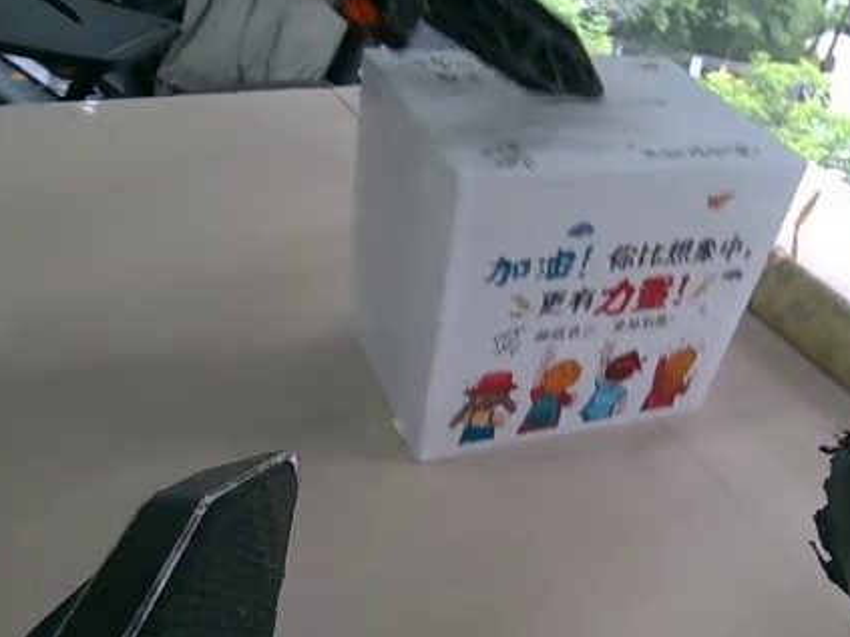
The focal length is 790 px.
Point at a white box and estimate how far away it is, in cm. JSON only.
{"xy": [555, 236], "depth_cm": 29.5}
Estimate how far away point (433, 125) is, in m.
0.297
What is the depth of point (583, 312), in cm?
32.2
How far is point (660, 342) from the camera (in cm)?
34.9
